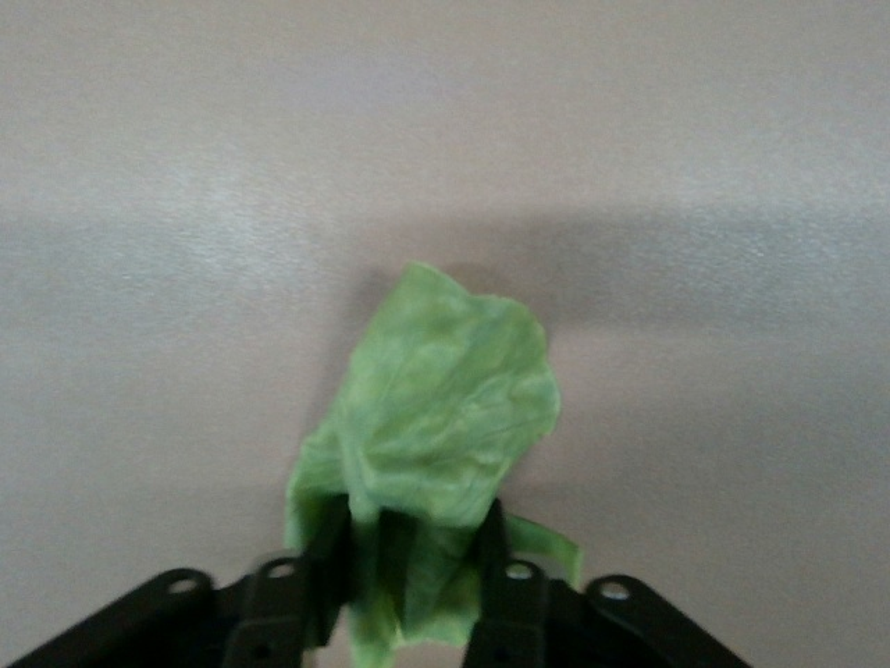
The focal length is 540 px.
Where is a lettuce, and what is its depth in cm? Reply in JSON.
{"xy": [449, 390], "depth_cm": 12.6}
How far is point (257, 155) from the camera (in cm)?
14.1
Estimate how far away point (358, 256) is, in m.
0.145
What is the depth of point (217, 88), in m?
0.139
